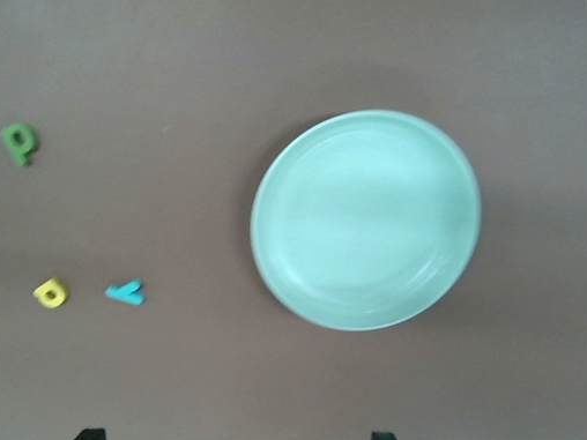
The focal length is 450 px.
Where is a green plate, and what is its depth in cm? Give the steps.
Position in the image: (365, 221)
Endpoints: (259, 273), (471, 167)
Apparent span = sqrt((471 - 259)^2 + (273 - 167)^2) = 237 px
Actual span: about 20.2 cm
Depth = focal length * actual span / apparent span = 450 * 20.2 / 237 = 38.4 cm
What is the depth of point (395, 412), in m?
0.498
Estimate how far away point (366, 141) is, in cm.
38.2
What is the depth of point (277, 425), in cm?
50.4
